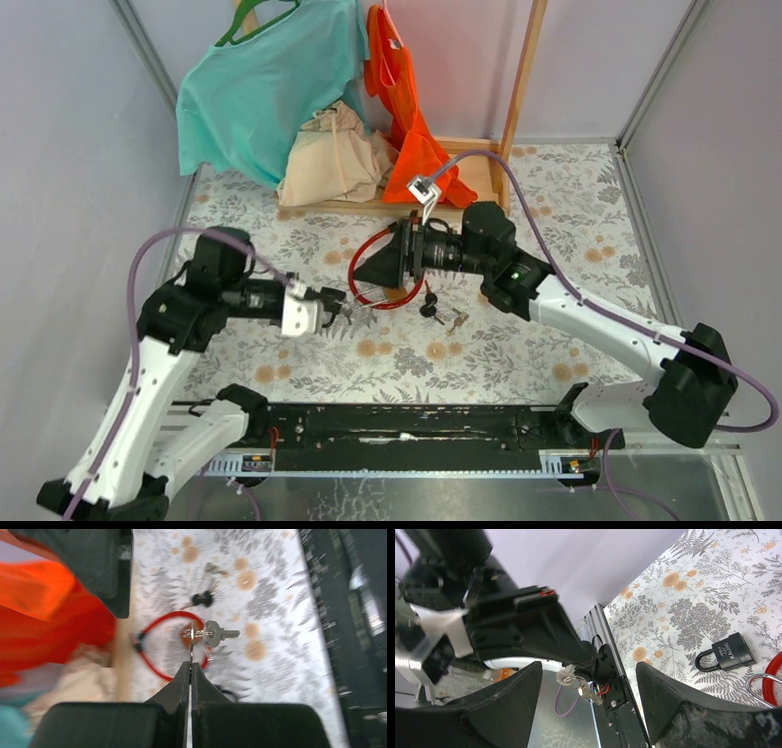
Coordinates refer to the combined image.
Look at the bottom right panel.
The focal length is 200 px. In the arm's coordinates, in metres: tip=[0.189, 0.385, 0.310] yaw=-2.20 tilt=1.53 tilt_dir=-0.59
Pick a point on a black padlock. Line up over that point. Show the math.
Black padlock: at (730, 653)
Going straight down, the gripper lands at: (724, 729)
Offset right in the image ≈ 0.058 m
Offset up in the image ≈ 0.106 m
Image right, in the arm's axes = (cos(yaw), sin(yaw)) = (cos(-2.20), sin(-2.20)) = (-0.589, -0.808)
Image up, in the arm's axes = (-sin(yaw), cos(yaw)) = (0.808, -0.589)
Move = offset right × image right + offset up × image up = 0.058 × (-0.589, -0.808) + 0.106 × (0.808, -0.589) = (0.051, -0.109) m
New position = tip + move = (0.189, 0.385) + (0.051, -0.109) = (0.240, 0.276) m
Length of the move = √(0.051² + (-0.109)²) = 0.120 m
Already lined up (within 0.02 m)? 0.120 ≥ 0.02, so no
